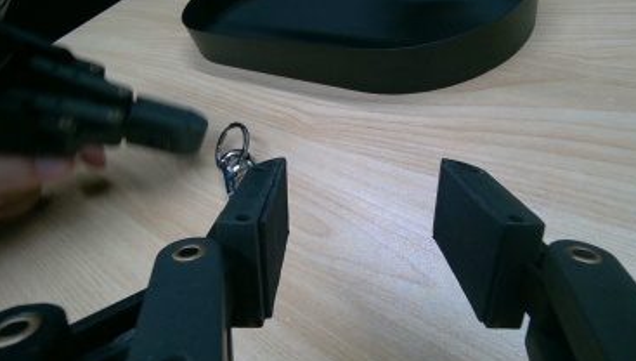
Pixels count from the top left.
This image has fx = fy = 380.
Between the spot at pixel [307, 243] and the spot at pixel [577, 72], what's the distance? (in centimeters) 16.6
Please report the distance between the lens and the spot at pixel [340, 287]. (in centimeters) 15.1
Measure how far the spot at pixel [191, 113] and the spot at pixel [340, 287] are from each other. (in centimeters) 13.2
Distance to the spot at pixel [238, 80] exceeds distance to the spot at pixel [220, 229] by how much? (in centimeters) 22.0
Depth to the spot at pixel [191, 113], please. (in centimeters) 21.7
What's the distance to the spot at pixel [165, 143] from the camera position? (in centimeters) 20.7
For this image, is the spot at pixel [307, 243] less than 10 centimetres away from the camera? Yes or no? No.
please estimate depth for the spot at pixel [577, 72]
(in centimeters) 19.0
